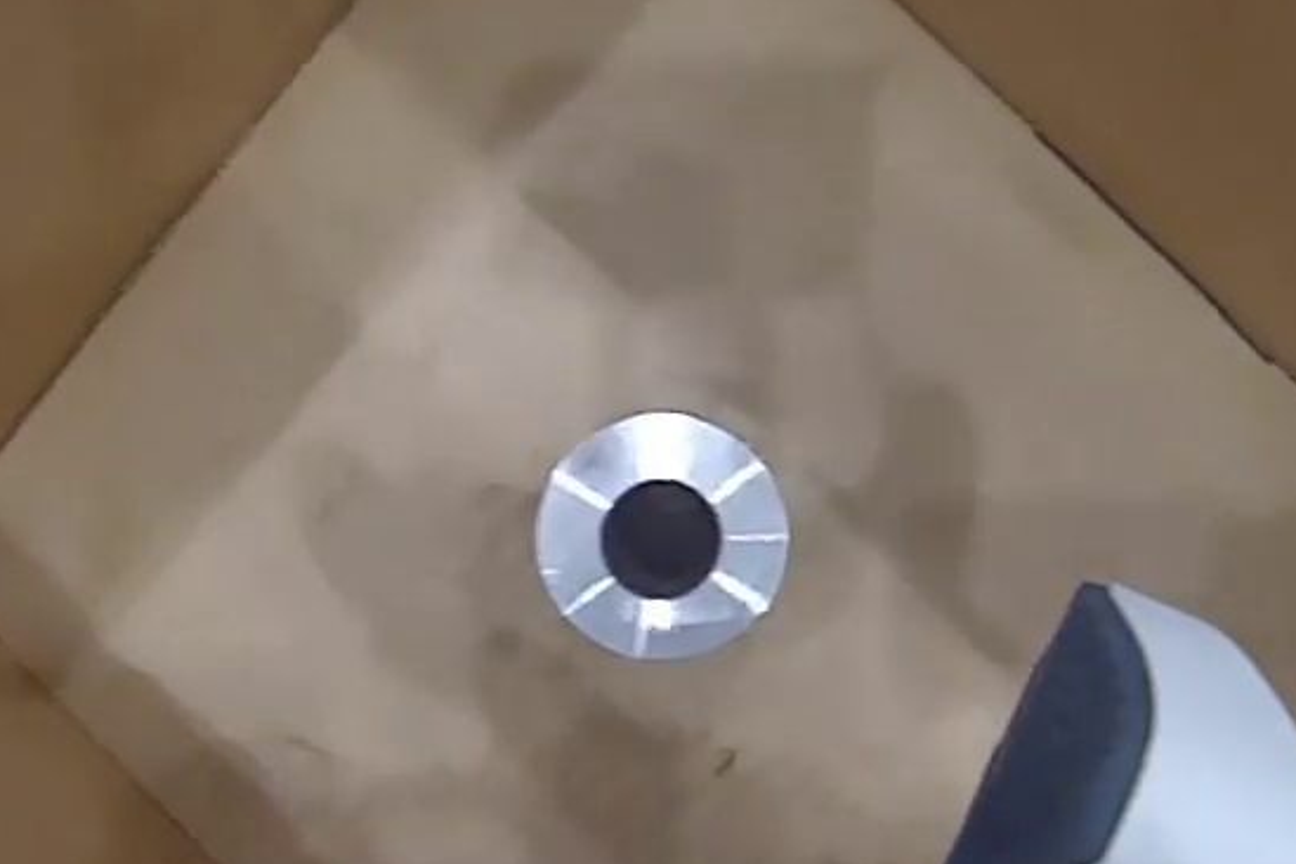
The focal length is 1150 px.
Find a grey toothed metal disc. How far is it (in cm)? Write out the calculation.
Pixel: (657, 525)
Endpoints: (537, 535), (789, 535)
Size in the image = 789 - 537 = 252 px
Actual size ≈ 3.8 cm
Distance from the camera = focal length × actual size / size in the image = 1150 × 3.8 / 252 = 17.3 cm
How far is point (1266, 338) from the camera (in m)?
0.19
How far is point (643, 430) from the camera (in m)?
0.17
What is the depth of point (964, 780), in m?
0.21
